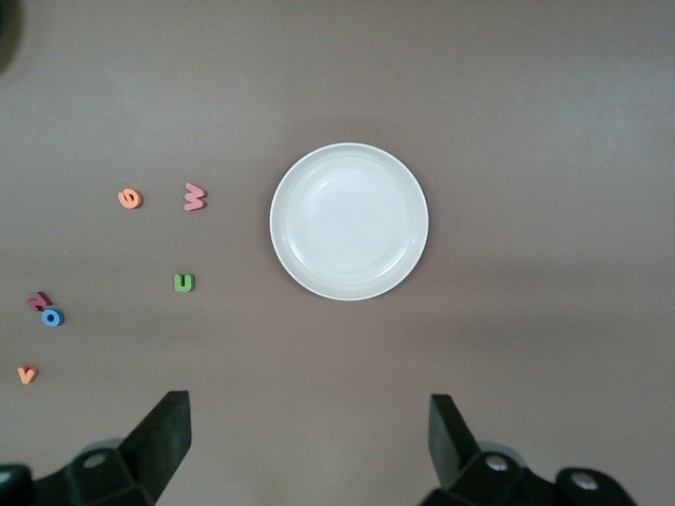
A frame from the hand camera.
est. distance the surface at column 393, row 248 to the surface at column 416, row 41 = 0.25 metres
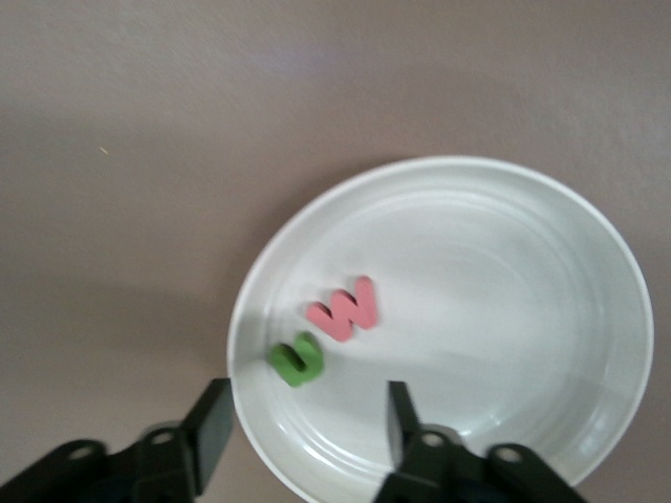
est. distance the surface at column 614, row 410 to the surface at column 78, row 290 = 0.28 metres
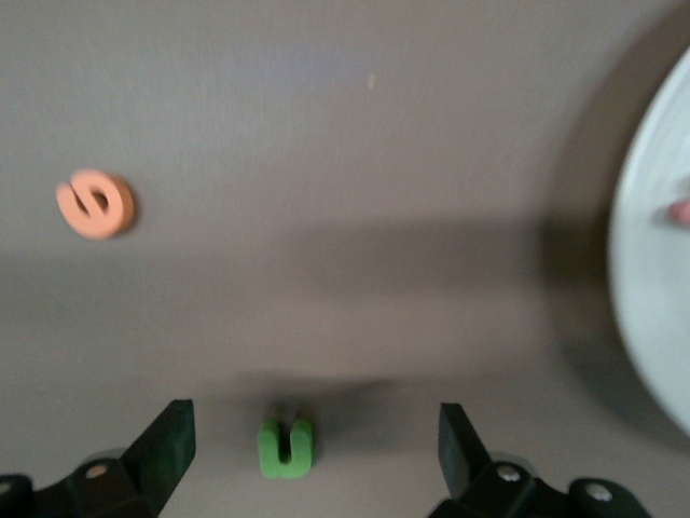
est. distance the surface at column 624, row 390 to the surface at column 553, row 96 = 0.12 metres
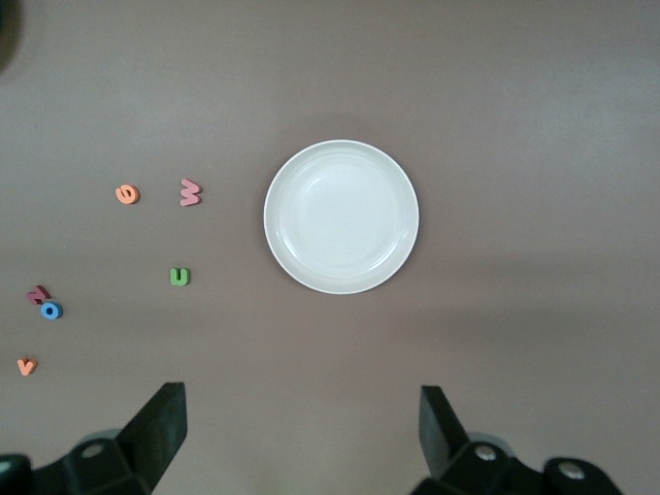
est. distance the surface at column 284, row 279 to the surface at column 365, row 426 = 0.25 metres
